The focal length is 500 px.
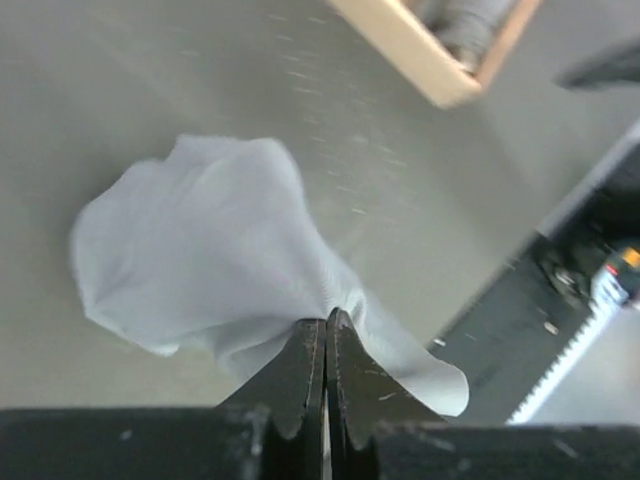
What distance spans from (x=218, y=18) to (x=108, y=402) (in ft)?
0.900

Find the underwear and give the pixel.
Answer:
(202,251)

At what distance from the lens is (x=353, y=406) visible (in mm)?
79

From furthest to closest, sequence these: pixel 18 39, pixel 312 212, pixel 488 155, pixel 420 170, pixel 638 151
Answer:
1. pixel 638 151
2. pixel 488 155
3. pixel 420 170
4. pixel 312 212
5. pixel 18 39

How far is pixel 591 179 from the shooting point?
0.512 metres

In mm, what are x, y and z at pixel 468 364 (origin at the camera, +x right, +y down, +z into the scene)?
(133, 112, 445)

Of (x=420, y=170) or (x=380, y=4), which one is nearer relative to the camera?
(x=380, y=4)

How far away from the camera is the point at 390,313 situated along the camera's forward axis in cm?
41.7

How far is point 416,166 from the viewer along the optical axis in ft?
1.400

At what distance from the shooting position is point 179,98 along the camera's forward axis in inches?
13.72

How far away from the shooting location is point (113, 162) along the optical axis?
0.332 metres

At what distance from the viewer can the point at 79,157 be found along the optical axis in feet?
1.060

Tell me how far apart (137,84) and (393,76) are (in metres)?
0.201

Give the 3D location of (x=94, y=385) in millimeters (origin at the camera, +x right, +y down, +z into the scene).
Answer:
(-148, 96, 326)

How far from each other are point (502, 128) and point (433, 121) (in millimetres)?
79

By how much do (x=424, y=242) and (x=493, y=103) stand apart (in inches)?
5.82

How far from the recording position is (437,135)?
0.435 meters

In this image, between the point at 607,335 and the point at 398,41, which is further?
the point at 607,335
